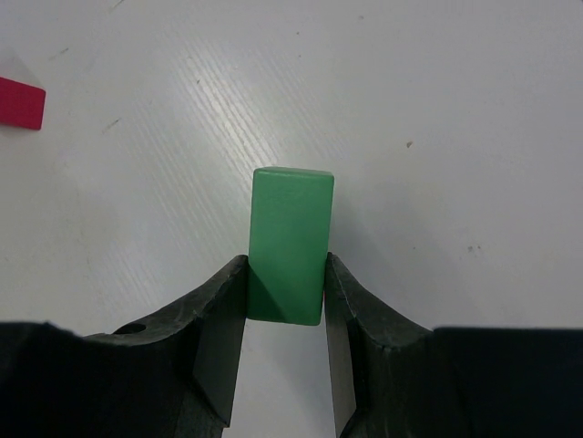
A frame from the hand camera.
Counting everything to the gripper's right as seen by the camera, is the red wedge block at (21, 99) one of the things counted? no
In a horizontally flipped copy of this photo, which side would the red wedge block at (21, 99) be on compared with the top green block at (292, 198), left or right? right
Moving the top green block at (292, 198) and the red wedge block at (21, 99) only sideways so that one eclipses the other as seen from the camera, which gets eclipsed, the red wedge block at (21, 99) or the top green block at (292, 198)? the red wedge block
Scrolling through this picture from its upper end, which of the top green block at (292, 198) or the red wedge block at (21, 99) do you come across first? the red wedge block
